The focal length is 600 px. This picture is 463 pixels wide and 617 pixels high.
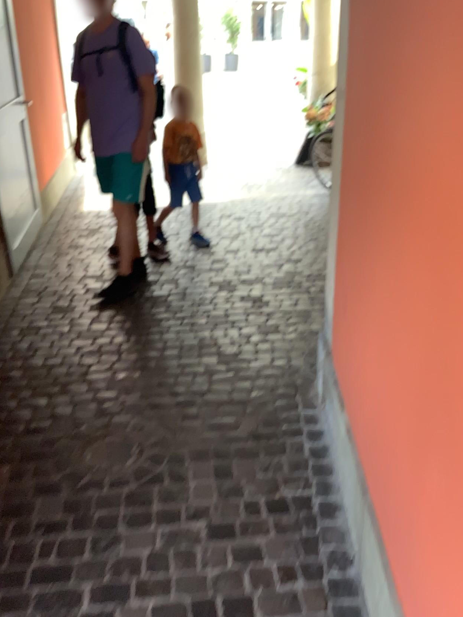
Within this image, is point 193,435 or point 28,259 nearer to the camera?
point 193,435

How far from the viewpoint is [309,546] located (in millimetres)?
1866

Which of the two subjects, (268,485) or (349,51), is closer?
(349,51)

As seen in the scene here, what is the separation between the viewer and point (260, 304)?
3573 mm

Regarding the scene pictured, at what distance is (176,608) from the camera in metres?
1.66

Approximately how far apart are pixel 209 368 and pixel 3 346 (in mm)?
1105

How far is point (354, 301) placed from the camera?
1.80 m

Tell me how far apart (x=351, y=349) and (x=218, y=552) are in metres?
0.75

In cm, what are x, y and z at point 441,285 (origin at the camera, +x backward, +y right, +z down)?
(-104, 36, -4)

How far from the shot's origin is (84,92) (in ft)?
11.0

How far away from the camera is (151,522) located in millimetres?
1960

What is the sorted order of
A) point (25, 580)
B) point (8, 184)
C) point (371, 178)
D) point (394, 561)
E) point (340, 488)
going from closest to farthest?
point (394, 561) < point (371, 178) < point (25, 580) < point (340, 488) < point (8, 184)

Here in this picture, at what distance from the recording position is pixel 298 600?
169 cm

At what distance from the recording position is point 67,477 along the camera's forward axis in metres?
2.15

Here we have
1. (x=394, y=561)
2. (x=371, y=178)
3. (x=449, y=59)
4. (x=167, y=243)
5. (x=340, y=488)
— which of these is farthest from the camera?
(x=167, y=243)

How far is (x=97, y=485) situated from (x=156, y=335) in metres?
1.22

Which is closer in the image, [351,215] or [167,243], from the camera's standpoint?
[351,215]

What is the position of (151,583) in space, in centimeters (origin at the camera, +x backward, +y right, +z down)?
(-174, -23, 80)

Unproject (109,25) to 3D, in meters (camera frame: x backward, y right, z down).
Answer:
(-3.23, -0.66, -1.53)

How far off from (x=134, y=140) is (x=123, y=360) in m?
1.28

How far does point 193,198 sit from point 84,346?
184 cm

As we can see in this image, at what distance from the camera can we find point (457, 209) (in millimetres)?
946

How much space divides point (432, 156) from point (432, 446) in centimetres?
53
